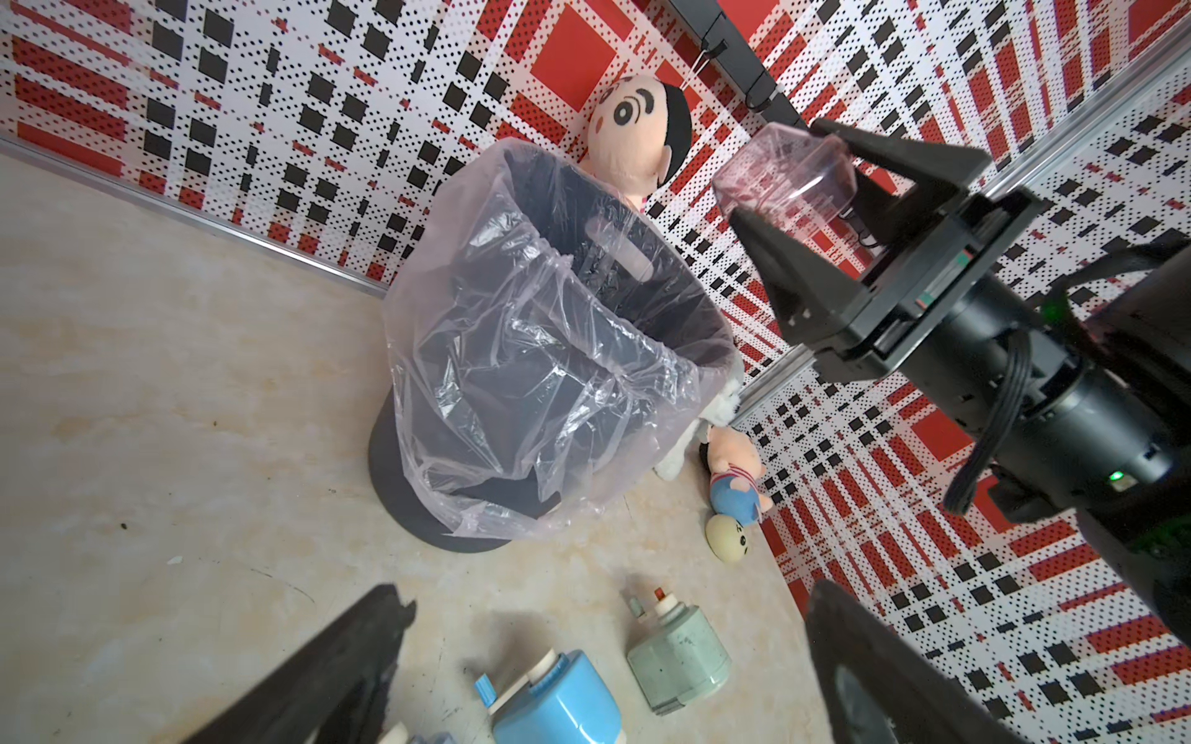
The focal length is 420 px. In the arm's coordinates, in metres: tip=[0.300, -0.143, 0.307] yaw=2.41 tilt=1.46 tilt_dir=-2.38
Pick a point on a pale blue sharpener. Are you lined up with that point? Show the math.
Pale blue sharpener: pixel (556, 706)
Where the gripper would land if lowered vertically: below the image
Offset right in the image ≈ 0.129 m
Offset up in the image ≈ 0.066 m
Image right, in the arm's axes = (cos(yaw), sin(yaw)) = (cos(2.41), sin(2.41)) = (-0.744, 0.668)
Image up, in the arm's axes = (-sin(yaw), cos(yaw)) = (-0.668, -0.744)
Move = offset right · image right + offset up · image up = 0.129 · (-0.744, 0.668) + 0.066 · (-0.668, -0.744) = (-0.140, 0.037) m
New position = tip + move = (0.300, -0.143) + (-0.140, 0.037) = (0.160, -0.106) m
Distance to move = √((-0.140)² + 0.037²) = 0.145 m
Lined up (within 0.02 m)? 0.145 ≥ 0.02, so no
